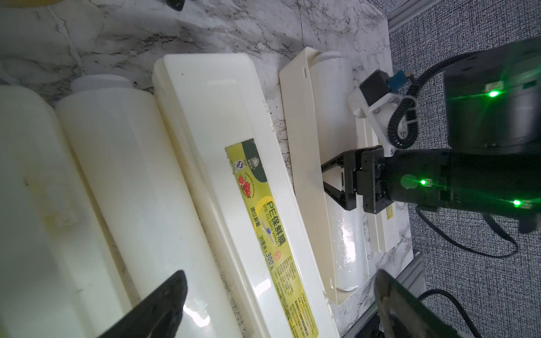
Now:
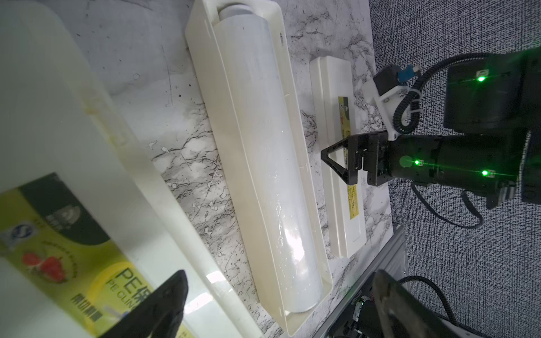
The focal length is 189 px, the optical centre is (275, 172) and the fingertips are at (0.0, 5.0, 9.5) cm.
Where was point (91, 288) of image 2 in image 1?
[258, 206]
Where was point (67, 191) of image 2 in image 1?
[256, 149]
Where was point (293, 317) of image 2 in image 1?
[340, 293]
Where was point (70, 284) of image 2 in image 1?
[251, 200]
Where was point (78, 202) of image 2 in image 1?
[258, 156]
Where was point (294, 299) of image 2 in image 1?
[342, 277]
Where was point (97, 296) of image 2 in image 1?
[259, 212]
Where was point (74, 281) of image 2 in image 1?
[252, 199]
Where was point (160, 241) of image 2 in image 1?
[284, 191]
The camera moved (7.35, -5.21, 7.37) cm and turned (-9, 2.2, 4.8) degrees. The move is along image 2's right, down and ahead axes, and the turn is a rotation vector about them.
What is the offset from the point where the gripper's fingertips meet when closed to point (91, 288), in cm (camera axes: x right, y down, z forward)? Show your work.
Match in image 1: (258, 206)
Lens distortion: small
Corrected for the turn = (258, 206) rotated by (9, -2.2, -4.8) degrees = (253, 178)
Parallax in x = 253 - 91 = 162 px
Pixels from centre = 253 - 275 = -22 px
Depth = (focal length * move right - pixels from centre * move ahead) / parallax = (189 * 7.35 - (-22) * 7.37) / 162 = (1389.15 - (-162.14)) / 162 = 1551.29 / 162 = 9.6 cm
Right of the camera ≈ -9.4 cm
Down from the camera ≈ 5.5 cm
Offset = (right, down, depth) - fingertips = (-9.4, 5.5, 9.6) - (0.0, 5.0, 9.5) = (-9.4, 0.5, 0.1) cm
Between the fingers? no
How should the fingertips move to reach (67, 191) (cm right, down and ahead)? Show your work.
Match in image 1: (256, 149)
Lens distortion: small
Corrected for the turn = (256, 149) rotated by (9, -2.2, -4.8) degrees = (245, 120)
Parallax in x = 245 - 67 = 178 px
Pixels from centre = 245 - 275 = -30 px
Depth = (focal length * move right - pixels from centre * move ahead) / parallax = (189 * 7.35 - (-30) * 7.37) / 178 = (1389.15 - (-221.1)) / 178 = 1610.25 / 178 = 9.0 cm
Right of the camera = (x - centre x) * depth / focal length = (67 - 275) * 9.0 / 189 = -9.9 cm
Down from the camera = (y - centre y) * depth / focal length = (191 - 172) * 9.0 / 189 = 0.9 cm
Offset = (right, down, depth) - fingertips = (-9.9, 0.9, 9.0) - (0.0, 5.0, 9.5) = (-9.9, -4.1, -0.5) cm
Between the fingers? no
